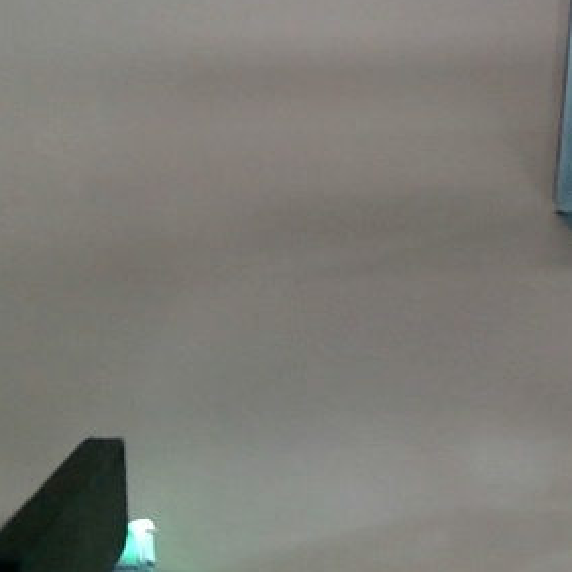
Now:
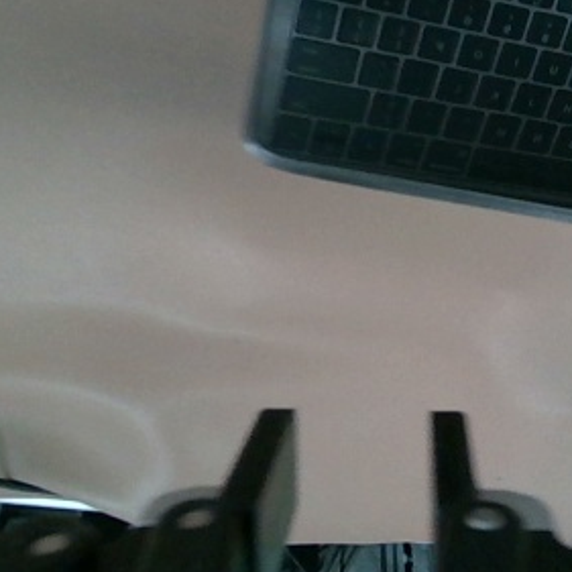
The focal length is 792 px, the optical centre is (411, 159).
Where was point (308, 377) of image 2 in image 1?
out of view
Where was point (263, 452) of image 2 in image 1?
on the gripper
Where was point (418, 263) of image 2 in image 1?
out of view
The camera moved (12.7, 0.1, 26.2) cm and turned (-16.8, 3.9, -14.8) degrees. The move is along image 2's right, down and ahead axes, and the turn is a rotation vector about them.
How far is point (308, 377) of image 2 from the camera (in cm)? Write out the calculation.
In image 1: out of view, so can't triangulate
Estimated depth ≈ 52.7 cm
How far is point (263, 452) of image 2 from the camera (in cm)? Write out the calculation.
In image 1: it moves with the camera, so can't triangulate
Estimated depth ≈ 14.2 cm
